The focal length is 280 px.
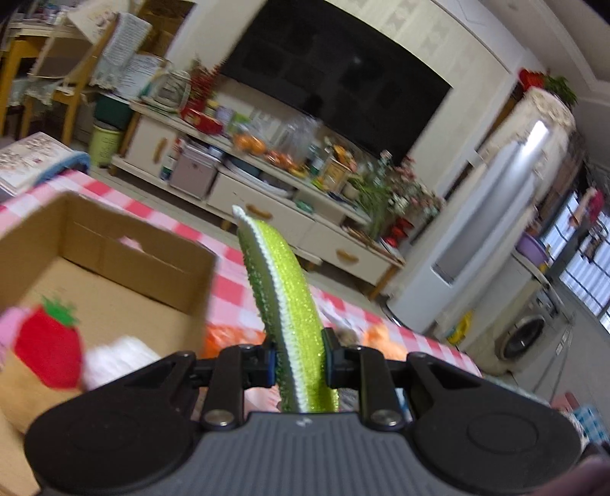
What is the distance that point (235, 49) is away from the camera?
111.6 cm

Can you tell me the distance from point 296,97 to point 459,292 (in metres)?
1.368

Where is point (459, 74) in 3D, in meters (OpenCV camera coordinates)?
(0.933, -1.156, 1.227)

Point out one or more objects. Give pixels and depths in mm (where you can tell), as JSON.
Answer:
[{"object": "cardboard box", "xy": [114, 267], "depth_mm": 276}, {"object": "green sponge", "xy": [282, 298]}]

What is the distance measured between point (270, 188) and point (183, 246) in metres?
1.075

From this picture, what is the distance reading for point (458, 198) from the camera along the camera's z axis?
4.445 feet

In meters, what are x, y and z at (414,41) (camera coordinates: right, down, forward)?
(0.628, -1.280, 1.139)

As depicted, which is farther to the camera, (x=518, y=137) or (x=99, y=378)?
(x=518, y=137)

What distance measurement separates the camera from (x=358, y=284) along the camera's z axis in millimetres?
1667

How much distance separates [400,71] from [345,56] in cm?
30.5

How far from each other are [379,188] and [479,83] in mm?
1019

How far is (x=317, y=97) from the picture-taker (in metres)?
1.274

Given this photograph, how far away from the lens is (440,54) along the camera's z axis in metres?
1.171

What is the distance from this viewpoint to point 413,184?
1.505 meters

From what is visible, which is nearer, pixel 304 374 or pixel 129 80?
pixel 304 374

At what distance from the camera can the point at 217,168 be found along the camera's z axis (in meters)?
1.202

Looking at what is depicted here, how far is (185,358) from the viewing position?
0.087m

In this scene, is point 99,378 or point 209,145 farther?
point 209,145
